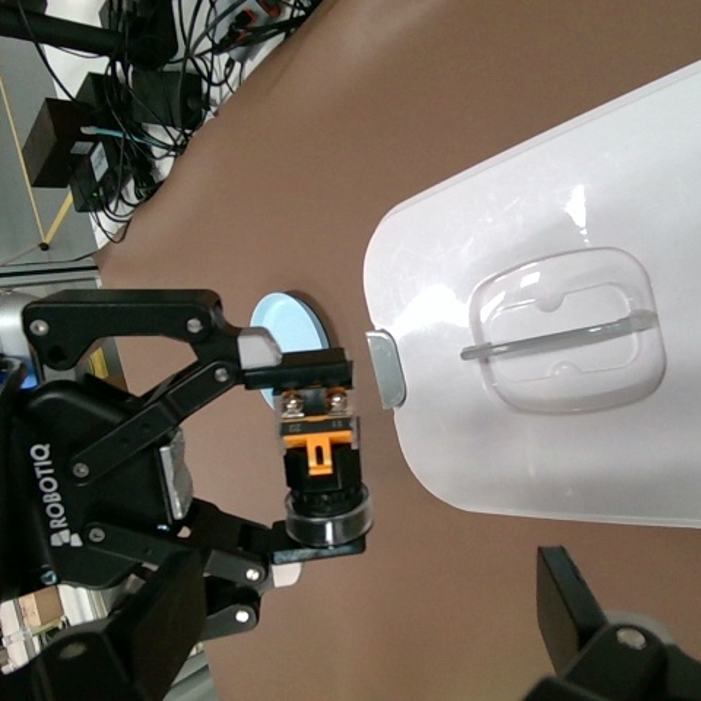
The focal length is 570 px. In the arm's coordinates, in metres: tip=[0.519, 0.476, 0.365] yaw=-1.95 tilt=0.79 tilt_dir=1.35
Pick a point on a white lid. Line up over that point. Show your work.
White lid: pixel (656, 222)
Where the gripper would land: (659, 394)
Error right in the picture ~ -0.009 m
Error up in the picture ~ 0.093 m
Picture right, in the arm's axes = (cos(yaw), sin(yaw)) = (cos(-1.95), sin(-1.95)) = (-0.370, -0.929)
Picture up, in the arm's axes = (-sin(yaw), cos(yaw)) = (0.929, -0.370)
Move = error right * picture right + error up * picture up = -0.009 * (-0.370, -0.929) + 0.093 * (0.929, -0.370) = (0.090, -0.026) m
Goal = tip + move = (0.519, 0.476) + (0.090, -0.026) = (0.609, 0.450) m
Length of the move = sqrt(0.090**2 + (-0.026)**2) = 0.094 m
Lined up before moving (within 0.02 m)? 0.094 >= 0.02, so no
